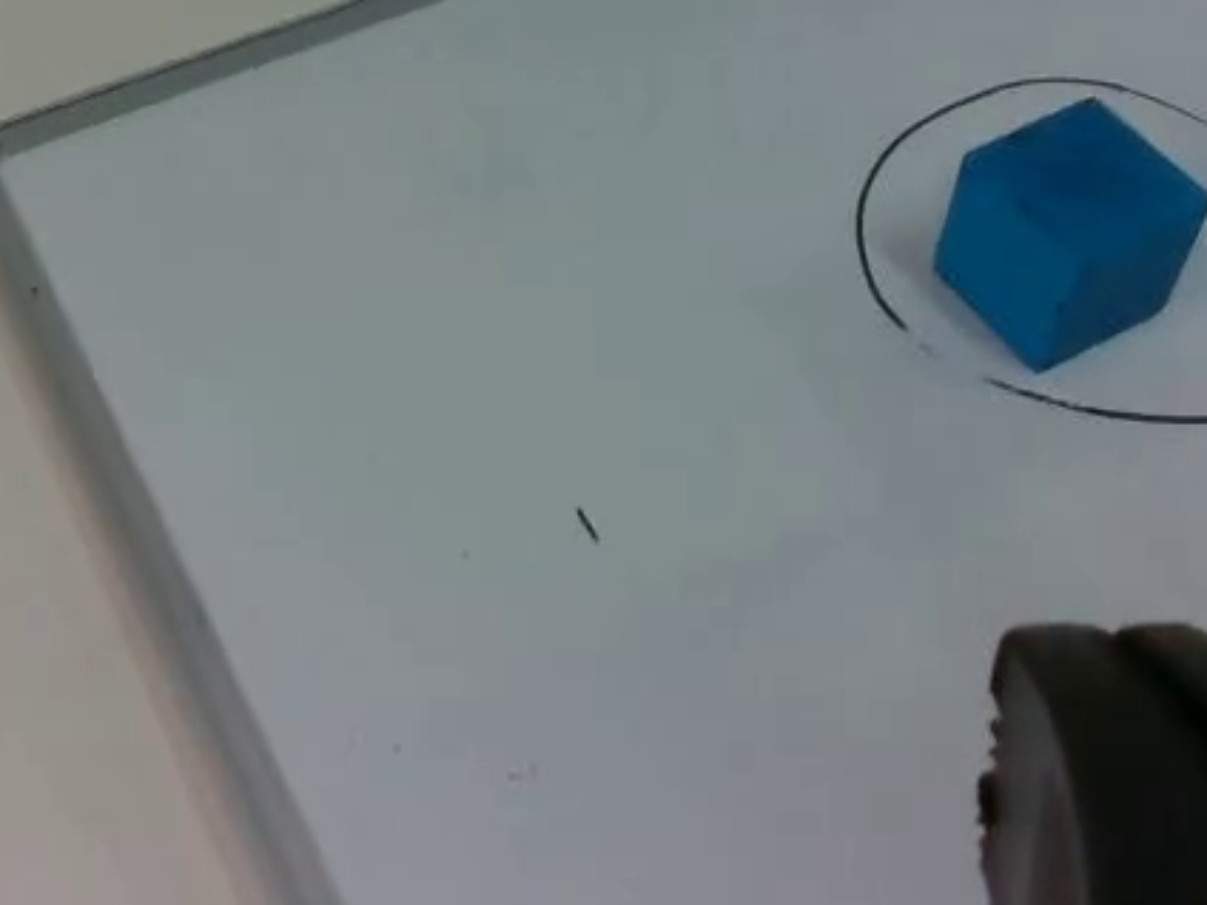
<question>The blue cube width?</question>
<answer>Maybe 0.067m.</answer>
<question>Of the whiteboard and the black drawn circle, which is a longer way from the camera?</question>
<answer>The black drawn circle, I'd say.</answer>
